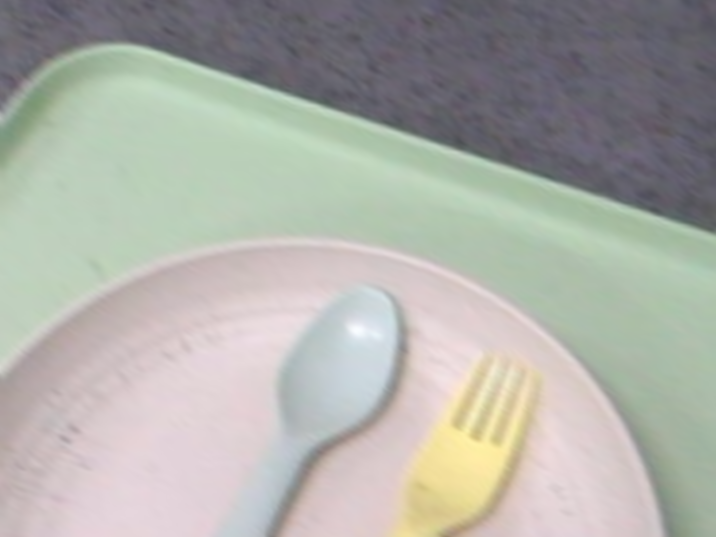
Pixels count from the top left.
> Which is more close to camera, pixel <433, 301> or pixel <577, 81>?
pixel <433, 301>
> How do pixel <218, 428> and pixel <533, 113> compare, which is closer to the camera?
pixel <218, 428>
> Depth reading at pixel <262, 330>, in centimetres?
37.4 cm
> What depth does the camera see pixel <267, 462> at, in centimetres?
34.9 cm
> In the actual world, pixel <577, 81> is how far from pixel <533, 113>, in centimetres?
2.2 cm
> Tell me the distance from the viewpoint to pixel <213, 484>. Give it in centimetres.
35.0 cm
